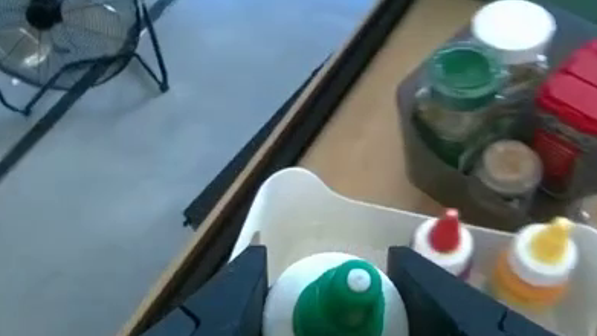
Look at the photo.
Given the surface at (384, 64) and the green-capped bottle at (332, 323), return the one farther from the camera. The surface at (384, 64)
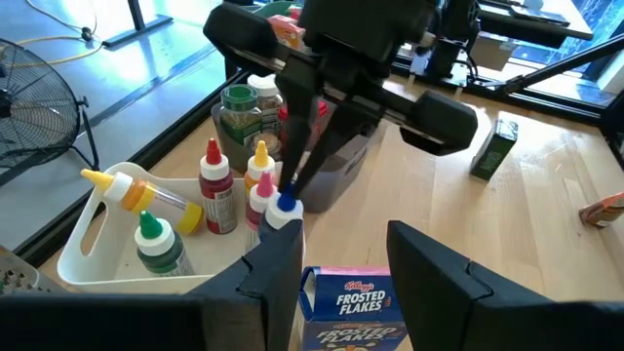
Given the surface at (128, 118) and the blue-capped bottle at (284, 209), return the one farther from the camera. The surface at (128, 118)
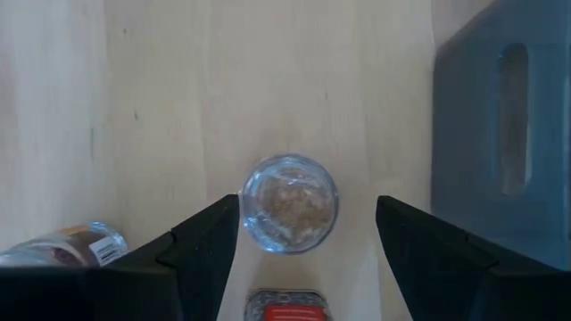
Given the surface at (54, 201) and the surface at (479, 132), return the one farther from the camera. The surface at (54, 201)
